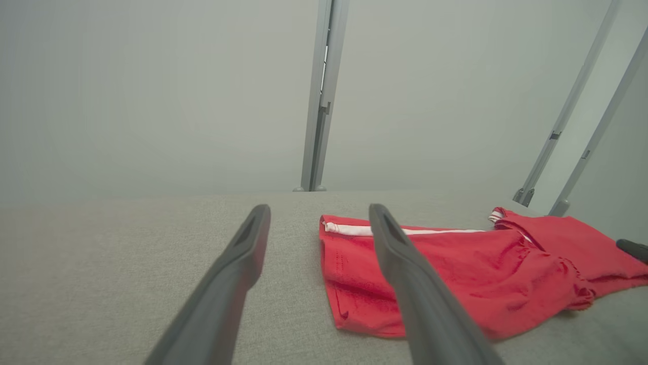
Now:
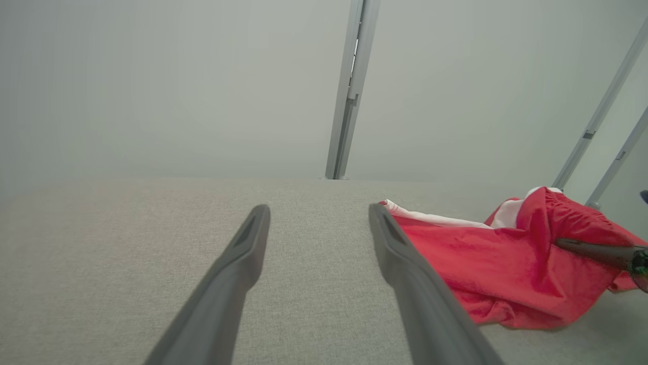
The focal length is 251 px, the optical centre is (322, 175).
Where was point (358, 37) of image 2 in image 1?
[328, 44]
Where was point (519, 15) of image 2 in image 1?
[485, 22]
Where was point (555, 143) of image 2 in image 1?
[524, 145]
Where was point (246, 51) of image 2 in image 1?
[210, 59]
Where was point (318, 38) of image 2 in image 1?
[286, 45]
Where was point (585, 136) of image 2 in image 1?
[552, 136]
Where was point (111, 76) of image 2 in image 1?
[59, 88]
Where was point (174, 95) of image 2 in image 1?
[131, 106]
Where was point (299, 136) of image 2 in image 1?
[271, 147]
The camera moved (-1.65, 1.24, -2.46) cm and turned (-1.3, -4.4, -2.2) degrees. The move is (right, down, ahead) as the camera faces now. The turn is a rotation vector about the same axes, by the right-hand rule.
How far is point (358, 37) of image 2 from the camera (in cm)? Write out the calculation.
In image 1: (328, 44)
Lens distortion: small
Corrected for the turn = (328, 44) rotated by (1.3, 4.4, 2.2) degrees = (353, 37)
Parallax in x = 353 - 358 = -5 px, too small to triangulate
Depth ≈ 59.1 cm
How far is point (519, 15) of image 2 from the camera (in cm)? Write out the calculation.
In image 1: (485, 22)
Lens distortion: too large to triangulate
Depth ≈ 63.5 cm
